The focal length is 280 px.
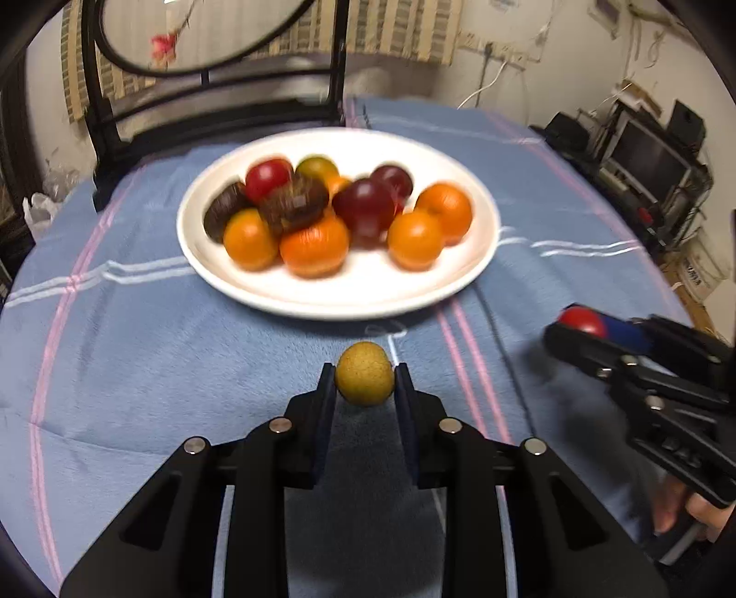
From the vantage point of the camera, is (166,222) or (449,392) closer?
(449,392)

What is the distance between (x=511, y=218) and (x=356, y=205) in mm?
191

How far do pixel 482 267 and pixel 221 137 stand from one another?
1.208 feet

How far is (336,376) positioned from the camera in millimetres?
114

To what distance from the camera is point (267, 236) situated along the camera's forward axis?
0.16 metres

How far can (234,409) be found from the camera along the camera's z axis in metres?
0.13

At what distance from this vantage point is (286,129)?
325 millimetres

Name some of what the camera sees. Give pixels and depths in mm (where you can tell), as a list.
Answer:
- tomato (582, 321): 110 mm
- small yellow-green round fruit (365, 374): 107 mm
- thin black cable (497, 338)
- white plate (341, 306)

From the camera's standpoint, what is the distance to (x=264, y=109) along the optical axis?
28.8 cm

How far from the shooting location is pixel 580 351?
9.9 cm

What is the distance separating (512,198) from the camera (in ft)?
0.96

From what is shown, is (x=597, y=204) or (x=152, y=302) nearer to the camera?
(x=152, y=302)

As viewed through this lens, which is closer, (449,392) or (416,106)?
(449,392)

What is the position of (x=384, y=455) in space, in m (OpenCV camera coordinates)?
(0.010, 0.076, 0.126)

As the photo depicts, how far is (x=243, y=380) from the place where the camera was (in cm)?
14.1

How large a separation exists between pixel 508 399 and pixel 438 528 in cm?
8.6

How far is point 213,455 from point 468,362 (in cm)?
14.4

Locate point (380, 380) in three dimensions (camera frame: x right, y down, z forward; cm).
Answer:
(0.7, 3.0, 10.8)
